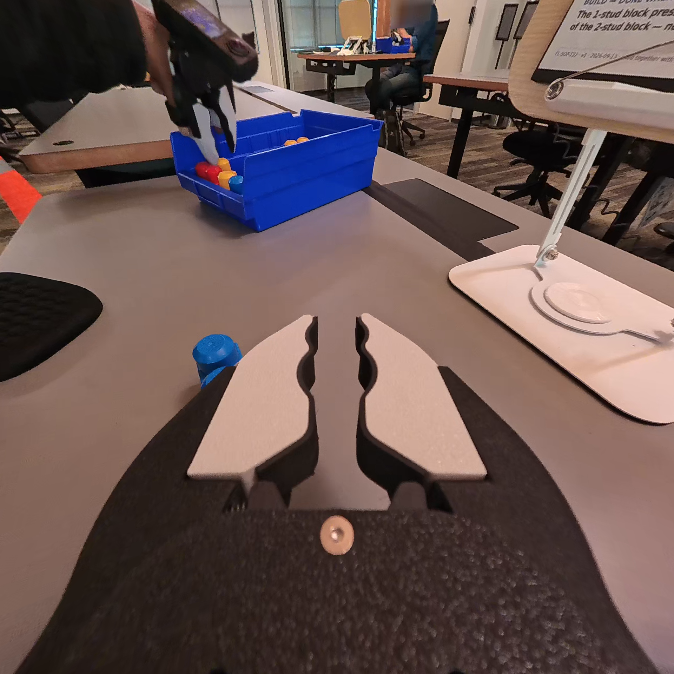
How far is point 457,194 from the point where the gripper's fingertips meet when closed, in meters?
0.503

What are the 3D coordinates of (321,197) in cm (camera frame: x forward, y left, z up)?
(47.5, 2.6, 23.5)

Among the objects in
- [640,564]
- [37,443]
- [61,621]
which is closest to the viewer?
[61,621]

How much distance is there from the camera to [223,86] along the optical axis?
0.418m

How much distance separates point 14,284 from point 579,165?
1.919 ft

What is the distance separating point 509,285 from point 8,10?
573 mm

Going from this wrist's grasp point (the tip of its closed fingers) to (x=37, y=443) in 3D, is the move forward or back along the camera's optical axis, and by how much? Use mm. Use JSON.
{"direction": "forward", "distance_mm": 60}

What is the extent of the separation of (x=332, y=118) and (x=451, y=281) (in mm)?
438

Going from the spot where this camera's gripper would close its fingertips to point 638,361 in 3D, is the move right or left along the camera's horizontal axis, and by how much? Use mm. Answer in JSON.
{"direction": "right", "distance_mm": 257}

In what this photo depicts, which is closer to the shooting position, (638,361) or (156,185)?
(638,361)

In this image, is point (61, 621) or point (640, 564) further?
point (640, 564)

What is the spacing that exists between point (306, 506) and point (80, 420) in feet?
0.612

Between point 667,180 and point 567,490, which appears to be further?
point 667,180

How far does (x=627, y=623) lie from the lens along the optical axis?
5.38 inches

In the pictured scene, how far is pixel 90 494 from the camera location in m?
0.179

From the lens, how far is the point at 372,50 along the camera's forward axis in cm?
268.7

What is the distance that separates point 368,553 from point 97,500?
21.4 cm

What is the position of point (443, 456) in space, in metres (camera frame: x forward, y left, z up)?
(0.067, -0.025, -0.028)

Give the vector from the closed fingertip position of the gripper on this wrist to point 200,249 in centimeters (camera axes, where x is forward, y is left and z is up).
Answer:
(25.2, 19.2, 11.5)

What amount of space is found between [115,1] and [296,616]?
0.544 m

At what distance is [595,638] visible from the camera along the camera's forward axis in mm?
41

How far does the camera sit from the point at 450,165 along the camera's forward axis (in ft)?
7.364

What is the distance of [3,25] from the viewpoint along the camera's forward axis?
0.904 feet

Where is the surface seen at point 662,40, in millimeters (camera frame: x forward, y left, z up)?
(183, -211, 192)

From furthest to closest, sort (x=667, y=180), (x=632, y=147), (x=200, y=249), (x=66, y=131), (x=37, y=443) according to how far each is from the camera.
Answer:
(x=667, y=180) > (x=632, y=147) > (x=66, y=131) > (x=200, y=249) > (x=37, y=443)

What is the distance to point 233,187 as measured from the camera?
420 mm

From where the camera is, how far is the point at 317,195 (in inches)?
18.40
